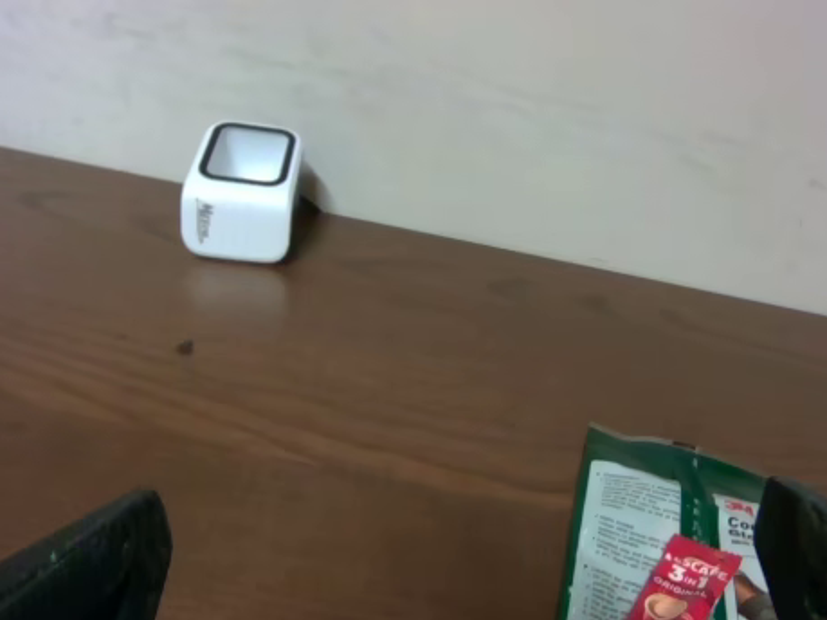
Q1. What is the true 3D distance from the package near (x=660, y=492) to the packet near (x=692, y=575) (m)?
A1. 0.056 m or so.

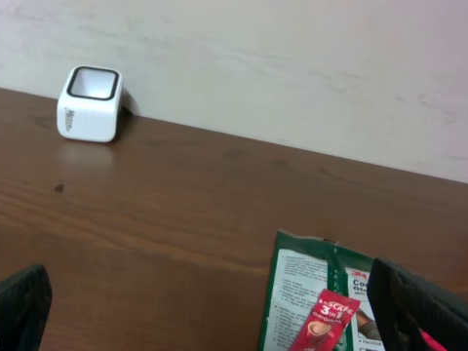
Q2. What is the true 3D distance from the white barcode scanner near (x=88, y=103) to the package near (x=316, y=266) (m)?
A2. 0.379 m or so.

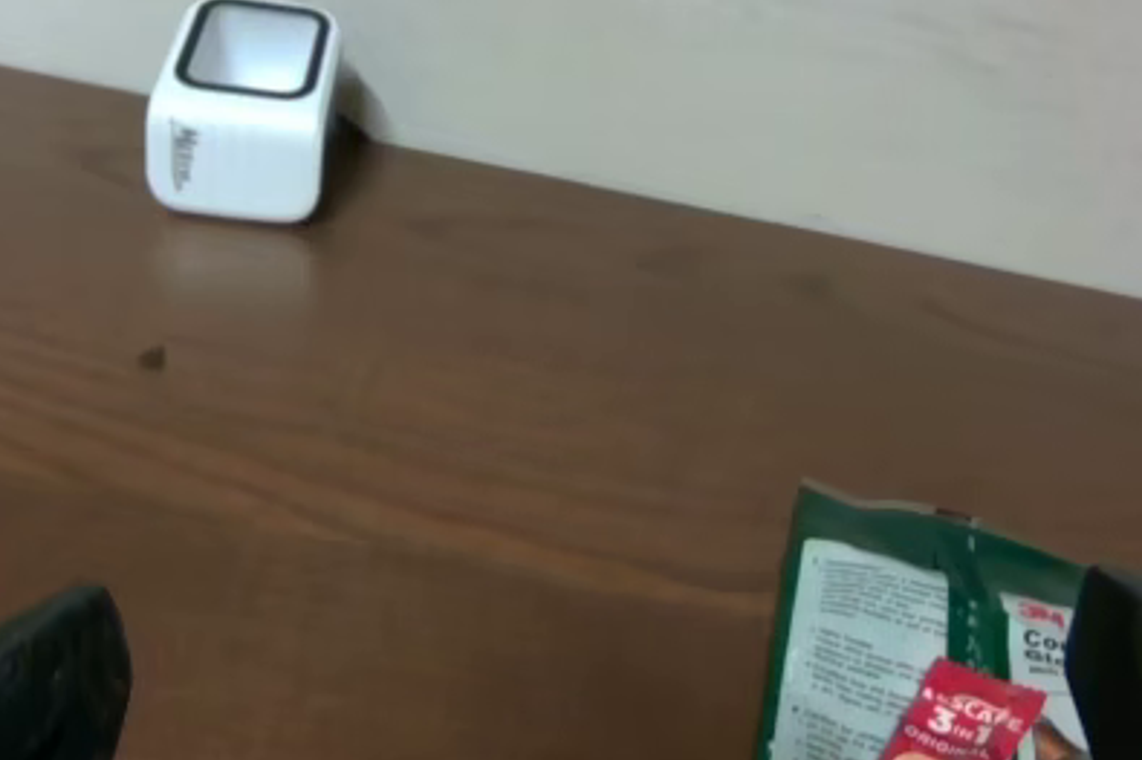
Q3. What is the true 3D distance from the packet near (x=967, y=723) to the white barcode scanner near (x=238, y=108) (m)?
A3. 0.413 m or so.

